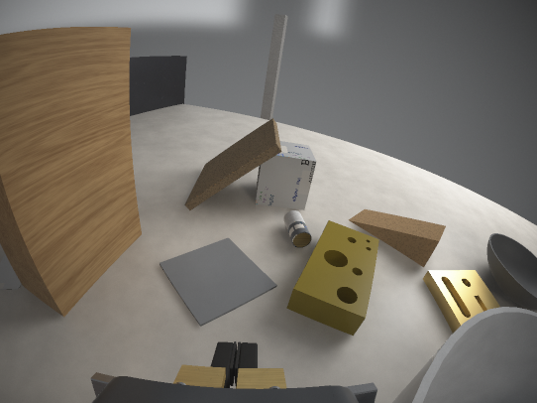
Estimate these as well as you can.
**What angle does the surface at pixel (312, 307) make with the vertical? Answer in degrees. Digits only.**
0

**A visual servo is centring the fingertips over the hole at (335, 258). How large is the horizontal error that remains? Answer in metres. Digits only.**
0.17

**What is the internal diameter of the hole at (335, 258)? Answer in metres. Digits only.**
0.03

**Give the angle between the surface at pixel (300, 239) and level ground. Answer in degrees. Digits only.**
89

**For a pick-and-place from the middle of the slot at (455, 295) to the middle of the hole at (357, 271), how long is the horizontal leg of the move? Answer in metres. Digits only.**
0.15

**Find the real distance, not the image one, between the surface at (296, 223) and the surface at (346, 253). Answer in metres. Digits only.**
0.08

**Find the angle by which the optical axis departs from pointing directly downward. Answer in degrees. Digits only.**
61

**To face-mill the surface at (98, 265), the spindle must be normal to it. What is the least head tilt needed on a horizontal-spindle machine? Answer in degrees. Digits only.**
0

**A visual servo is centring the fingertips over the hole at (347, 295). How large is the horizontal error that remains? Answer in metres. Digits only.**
0.14

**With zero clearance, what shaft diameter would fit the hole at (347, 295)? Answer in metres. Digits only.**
0.02

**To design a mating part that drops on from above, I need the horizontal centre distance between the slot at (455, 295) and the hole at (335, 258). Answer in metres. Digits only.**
0.18

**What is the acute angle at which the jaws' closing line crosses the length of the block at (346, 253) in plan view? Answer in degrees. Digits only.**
63

